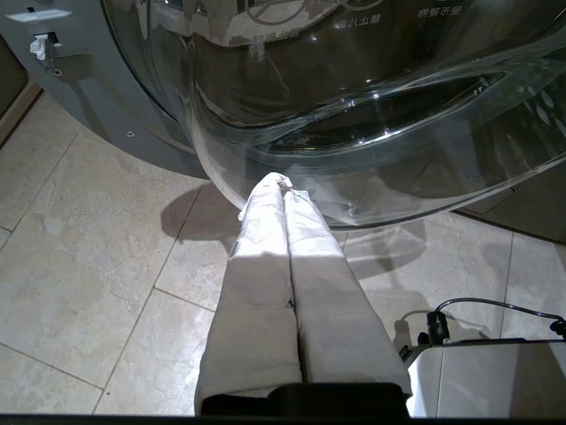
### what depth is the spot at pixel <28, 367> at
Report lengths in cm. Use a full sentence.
The distance from the camera to the spot at pixel <28, 367> is 67.2 cm.

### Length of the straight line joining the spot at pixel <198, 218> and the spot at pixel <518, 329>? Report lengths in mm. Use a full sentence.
The distance of the spot at pixel <198, 218> from the spot at pixel <518, 329> is about 682 mm.

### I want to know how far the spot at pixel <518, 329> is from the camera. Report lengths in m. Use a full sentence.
In camera coordinates, the spot at pixel <518, 329> has a depth of 0.793 m.

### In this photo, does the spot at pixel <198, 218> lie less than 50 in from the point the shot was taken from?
yes

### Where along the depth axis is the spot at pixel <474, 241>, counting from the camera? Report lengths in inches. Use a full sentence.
The z-distance from the camera to the spot at pixel <474, 241> is 33.8 in.

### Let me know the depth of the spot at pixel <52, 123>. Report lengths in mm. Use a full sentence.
The estimated depth of the spot at pixel <52, 123> from the camera is 883 mm.

